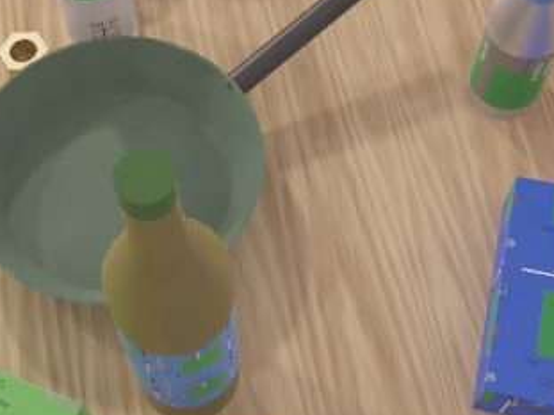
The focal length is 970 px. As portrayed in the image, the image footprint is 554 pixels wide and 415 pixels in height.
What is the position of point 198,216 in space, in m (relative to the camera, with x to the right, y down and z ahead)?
(-0.063, 0.007, 0.777)

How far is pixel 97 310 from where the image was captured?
2.436ft

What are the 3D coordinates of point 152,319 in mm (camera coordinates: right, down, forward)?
(-69, 62, 530)

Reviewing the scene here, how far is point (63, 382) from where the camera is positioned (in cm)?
71.6

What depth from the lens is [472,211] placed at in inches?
30.93

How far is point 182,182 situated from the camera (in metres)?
0.79

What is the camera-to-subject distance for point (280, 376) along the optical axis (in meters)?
0.72

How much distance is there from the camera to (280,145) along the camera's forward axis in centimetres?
81.2

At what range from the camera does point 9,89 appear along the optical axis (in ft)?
2.58

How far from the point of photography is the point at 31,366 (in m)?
0.72

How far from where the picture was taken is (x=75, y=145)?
80.6cm
